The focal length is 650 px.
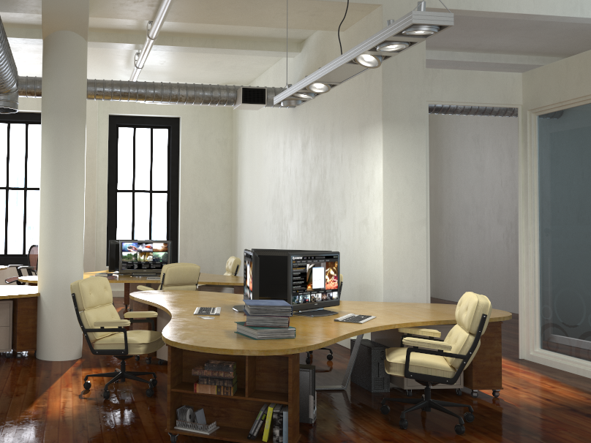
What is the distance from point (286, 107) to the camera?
10.7 metres

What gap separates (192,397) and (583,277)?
488cm

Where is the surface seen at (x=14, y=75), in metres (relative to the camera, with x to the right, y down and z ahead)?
(-3.68, -1.94, 8.01)

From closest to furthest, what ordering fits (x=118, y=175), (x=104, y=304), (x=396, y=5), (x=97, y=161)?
1. (x=104, y=304)
2. (x=396, y=5)
3. (x=97, y=161)
4. (x=118, y=175)

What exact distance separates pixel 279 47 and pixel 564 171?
14.7ft

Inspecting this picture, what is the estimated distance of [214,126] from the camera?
46.8 feet

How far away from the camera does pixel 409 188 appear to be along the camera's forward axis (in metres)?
7.98

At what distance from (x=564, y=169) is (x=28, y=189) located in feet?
32.9

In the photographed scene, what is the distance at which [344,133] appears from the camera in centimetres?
885

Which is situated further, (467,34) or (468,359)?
(467,34)

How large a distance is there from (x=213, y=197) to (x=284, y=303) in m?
9.75

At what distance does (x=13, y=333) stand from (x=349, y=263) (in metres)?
4.27

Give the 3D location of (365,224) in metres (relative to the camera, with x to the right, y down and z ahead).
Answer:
(0.82, 0.03, 8.27)

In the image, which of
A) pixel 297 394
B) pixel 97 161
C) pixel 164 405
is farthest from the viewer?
pixel 97 161

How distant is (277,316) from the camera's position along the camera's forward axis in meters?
4.57

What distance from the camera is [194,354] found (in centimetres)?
467

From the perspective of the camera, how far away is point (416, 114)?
803 centimetres

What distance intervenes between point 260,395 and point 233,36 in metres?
6.81

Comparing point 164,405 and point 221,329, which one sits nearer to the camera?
point 221,329

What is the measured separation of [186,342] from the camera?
13.9ft

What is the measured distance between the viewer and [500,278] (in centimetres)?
1364

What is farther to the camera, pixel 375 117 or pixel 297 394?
pixel 375 117

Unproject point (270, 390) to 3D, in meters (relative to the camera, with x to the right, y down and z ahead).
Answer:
(-0.18, 1.17, 4.57)
